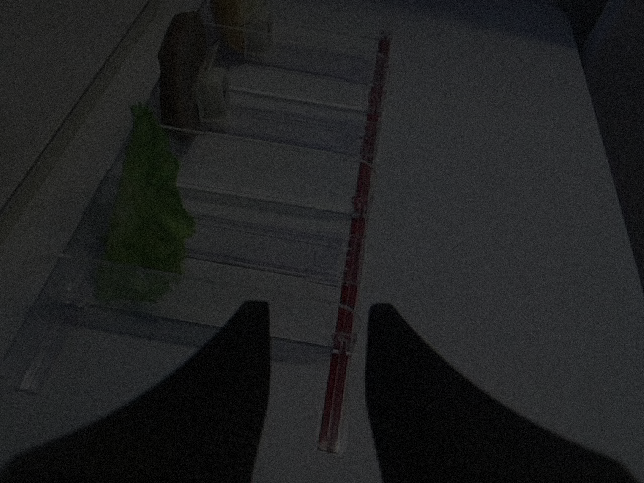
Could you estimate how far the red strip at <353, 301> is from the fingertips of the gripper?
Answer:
Looks like 0.198 m.
